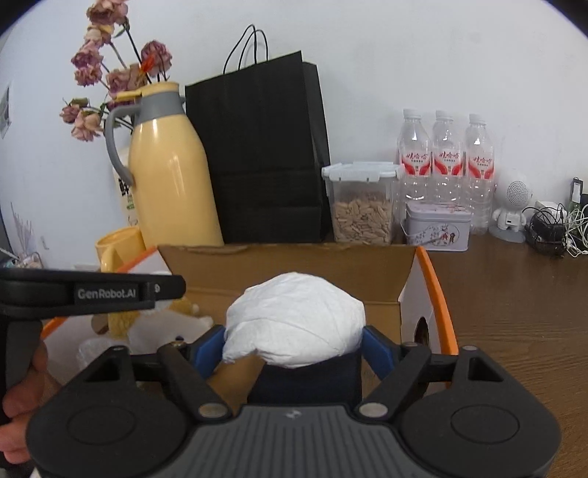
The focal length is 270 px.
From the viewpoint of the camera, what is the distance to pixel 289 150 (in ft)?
1.387

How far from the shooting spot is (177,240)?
0.403m

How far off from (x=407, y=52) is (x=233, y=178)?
421 millimetres

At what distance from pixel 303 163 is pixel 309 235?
4.88 inches

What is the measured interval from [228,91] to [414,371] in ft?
1.674

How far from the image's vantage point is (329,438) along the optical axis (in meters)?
0.047

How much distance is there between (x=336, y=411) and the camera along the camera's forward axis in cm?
5.6

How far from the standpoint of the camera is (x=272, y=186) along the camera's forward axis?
462mm

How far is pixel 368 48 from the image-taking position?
38.7 cm

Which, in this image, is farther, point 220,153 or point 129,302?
point 220,153

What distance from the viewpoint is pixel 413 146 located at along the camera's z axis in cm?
42.1

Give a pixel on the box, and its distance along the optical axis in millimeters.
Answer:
(294, 265), 300 millimeters

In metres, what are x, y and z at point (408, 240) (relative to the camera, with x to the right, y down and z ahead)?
(0.184, -0.041, 0.412)

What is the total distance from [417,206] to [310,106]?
235 millimetres

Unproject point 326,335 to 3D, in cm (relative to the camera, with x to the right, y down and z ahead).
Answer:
(1.5, 3.2, 12.4)

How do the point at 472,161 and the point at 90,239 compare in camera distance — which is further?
the point at 90,239

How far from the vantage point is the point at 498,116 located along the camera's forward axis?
1.180ft

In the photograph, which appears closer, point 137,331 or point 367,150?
point 137,331
